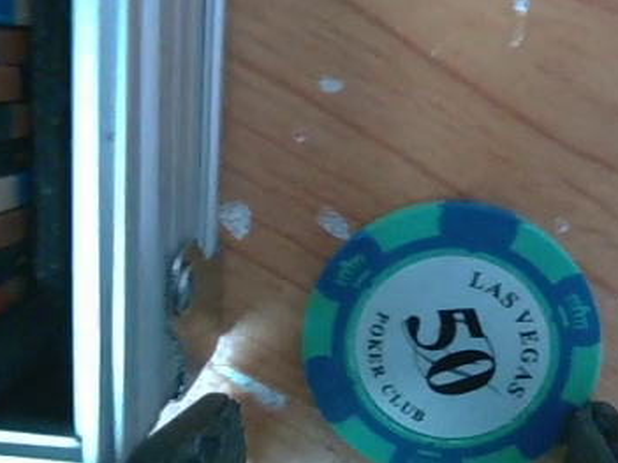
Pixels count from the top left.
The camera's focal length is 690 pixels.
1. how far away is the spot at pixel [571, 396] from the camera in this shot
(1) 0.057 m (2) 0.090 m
2
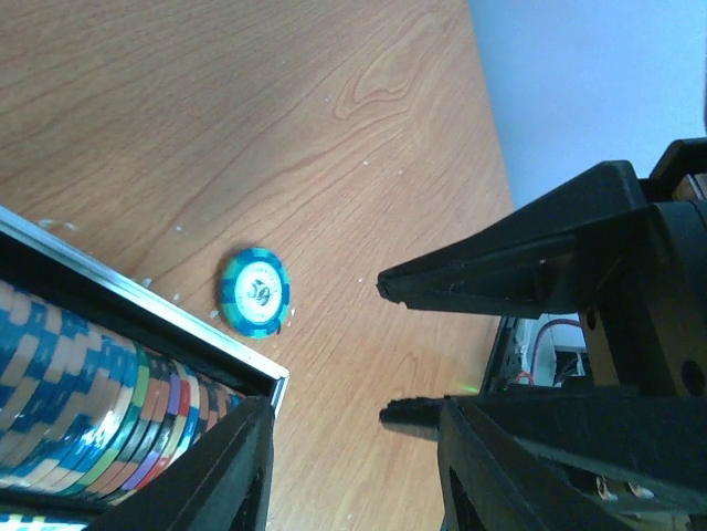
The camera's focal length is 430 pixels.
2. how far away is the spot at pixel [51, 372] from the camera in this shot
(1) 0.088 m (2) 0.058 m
1
